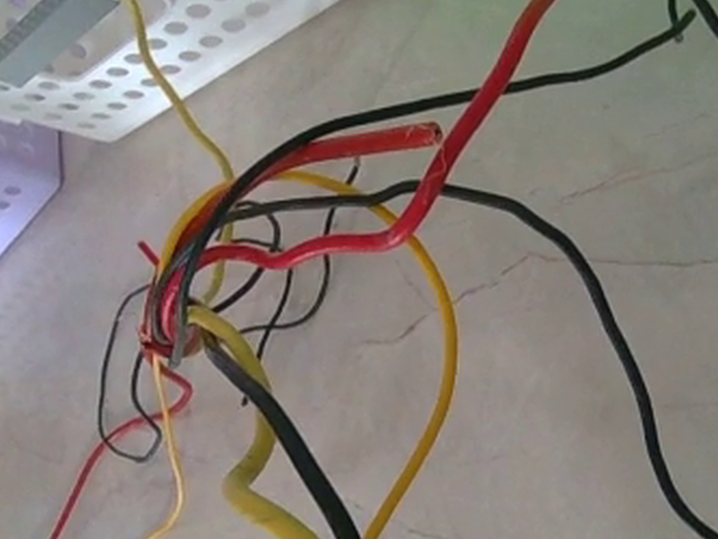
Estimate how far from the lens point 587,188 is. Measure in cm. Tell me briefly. About 22.1 cm from the camera.
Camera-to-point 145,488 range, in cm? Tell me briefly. Maybe 34.6 cm.
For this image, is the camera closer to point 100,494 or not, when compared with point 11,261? Yep
